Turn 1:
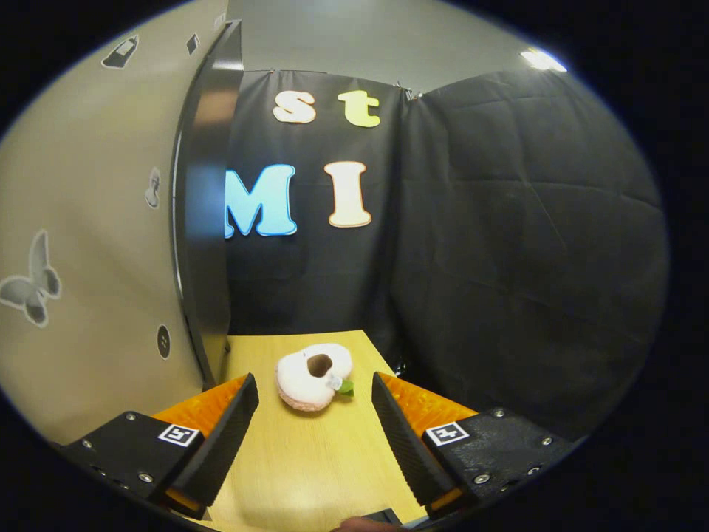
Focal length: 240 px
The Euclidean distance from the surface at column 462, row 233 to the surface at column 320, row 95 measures 997 mm.
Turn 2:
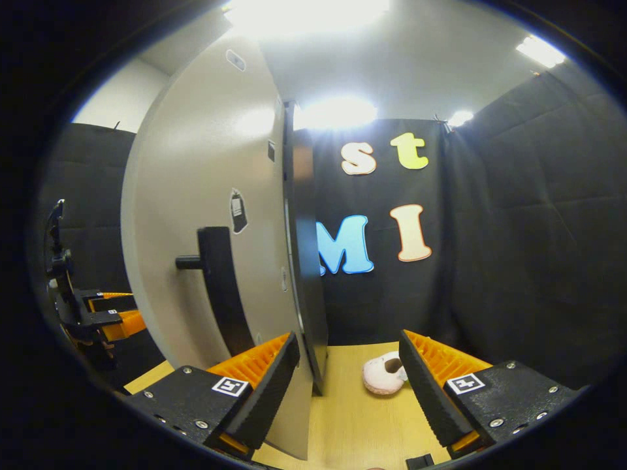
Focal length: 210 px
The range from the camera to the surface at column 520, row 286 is 470 mm.
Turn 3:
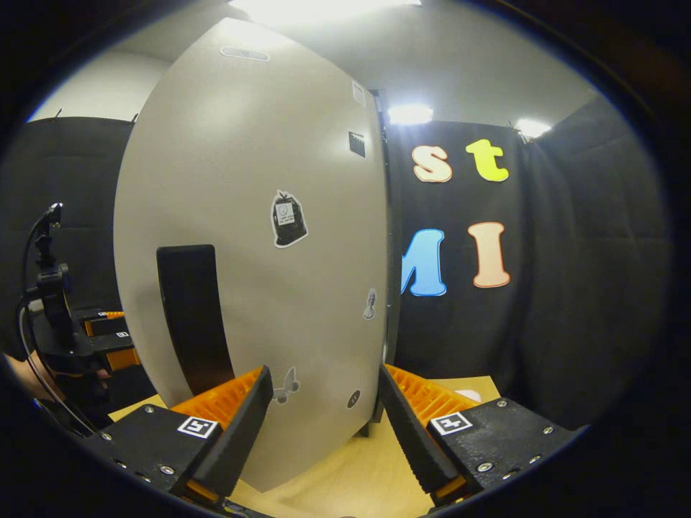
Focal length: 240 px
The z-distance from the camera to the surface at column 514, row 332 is 801 mm.
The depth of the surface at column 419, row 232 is 994 mm.
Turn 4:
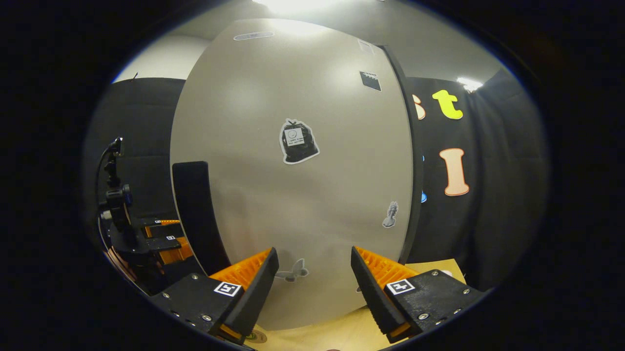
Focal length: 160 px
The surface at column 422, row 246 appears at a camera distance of 689 mm.
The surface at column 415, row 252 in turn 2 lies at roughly 956 mm from the camera.
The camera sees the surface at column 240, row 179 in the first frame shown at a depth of 769 mm.
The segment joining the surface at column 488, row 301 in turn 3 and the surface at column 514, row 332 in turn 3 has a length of 233 mm.
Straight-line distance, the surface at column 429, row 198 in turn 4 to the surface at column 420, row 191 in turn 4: 678 mm.
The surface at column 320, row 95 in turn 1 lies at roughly 899 mm from the camera.
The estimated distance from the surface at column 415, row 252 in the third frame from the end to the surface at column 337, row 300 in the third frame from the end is 479 mm.
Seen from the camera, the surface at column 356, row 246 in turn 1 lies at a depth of 960 mm.
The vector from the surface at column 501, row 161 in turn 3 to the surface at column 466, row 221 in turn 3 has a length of 509 mm.
